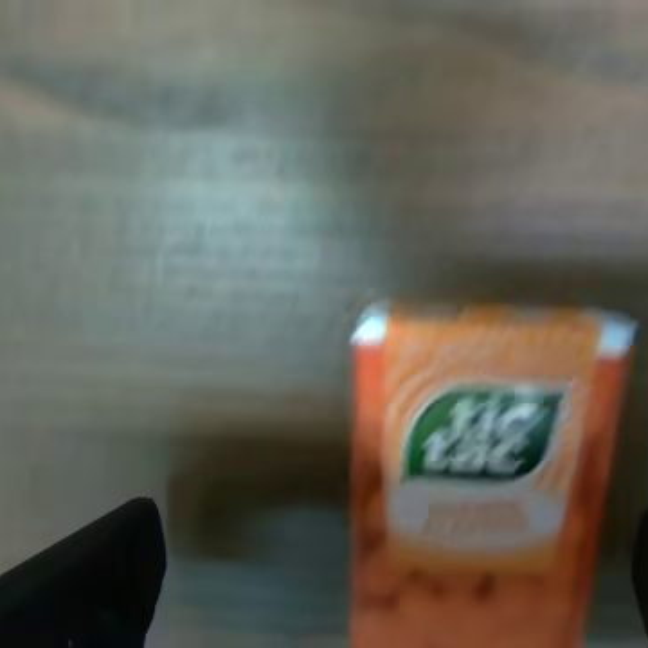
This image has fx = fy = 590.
[request] To center the gripper on the orange box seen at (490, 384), go left or right?
[reply] Right.
[request] Depth of the orange box from the viewer? Measure in millimeters.
[reply] 81 mm.
